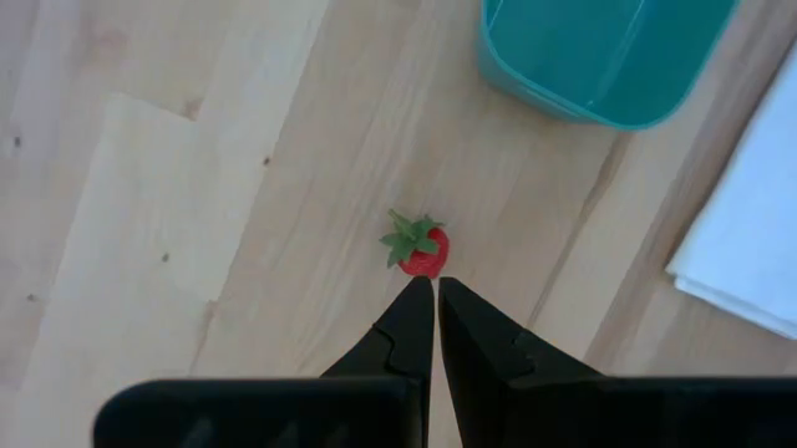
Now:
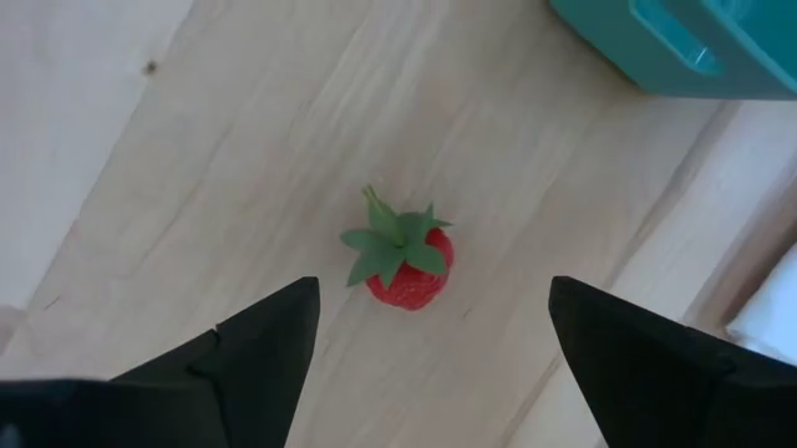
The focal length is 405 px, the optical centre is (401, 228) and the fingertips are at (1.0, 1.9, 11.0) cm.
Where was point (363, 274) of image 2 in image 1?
[394, 259]
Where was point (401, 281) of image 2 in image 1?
[415, 261]
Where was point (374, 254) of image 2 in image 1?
[400, 247]
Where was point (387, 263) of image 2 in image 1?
[406, 251]
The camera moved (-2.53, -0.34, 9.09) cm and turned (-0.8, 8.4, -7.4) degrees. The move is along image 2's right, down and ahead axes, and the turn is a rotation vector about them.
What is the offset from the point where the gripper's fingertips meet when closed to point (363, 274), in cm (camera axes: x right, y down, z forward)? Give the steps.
Match in image 1: (394, 259)
Lens distortion: small
With the camera's turn undone = (394, 259) rotated by (0.8, -8.4, 7.4) degrees = (331, 249)
Shift in x = 331 - 363 = -32 px
Pixels from centre = 331 - 401 = -70 px
Depth = (focal length · move right - pixels from centre · move ahead) / shift = (405 · (-2.53) - (-70) · 9.09) / (-32) = (-1024.65 - (-636.3)) / (-32) = -388.35 / (-32) = 12.1 cm
Right of the camera = (x - centre x) · depth / focal length = (363 - 401) · 12.1 / 405 = -1.1 cm
Down from the camera = (y - centre y) · depth / focal length = (274 - 228) · 12.1 / 405 = 1.4 cm
From the fingertips = (right, down, depth) - fingertips = (-1.1, 1.4, 12.1) - (1.0, 1.9, 11.0) = (-2.1, -0.5, 1.1) cm
Between the fingers? maybe
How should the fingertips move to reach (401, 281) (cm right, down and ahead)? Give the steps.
Match in image 1: (415, 261)
Lens distortion: small
With the camera's turn undone = (415, 261) rotated by (0.8, -8.4, 7.4) degrees = (352, 253)
Shift in x = 352 - 401 = -49 px
Pixels from centre = 352 - 401 = -49 px
Depth = (focal length · move right - pixels from centre · move ahead) / shift = (405 · (-2.53) - (-49) · 9.09) / (-49) = (-1024.65 - (-445.41)) / (-49) = -579.24 / (-49) = 11.8 cm
Right of the camera = (x - centre x) · depth / focal length = (401 - 401) · 11.8 / 405 = 0.0 cm
Down from the camera = (y - centre y) · depth / focal length = (281 - 228) · 11.8 / 405 = 1.5 cm
From the fingertips = (right, down, depth) - fingertips = (0.0, 1.5, 11.8) - (1.0, 1.9, 11.0) = (-1.0, -0.4, 0.8) cm
Between the fingers? maybe
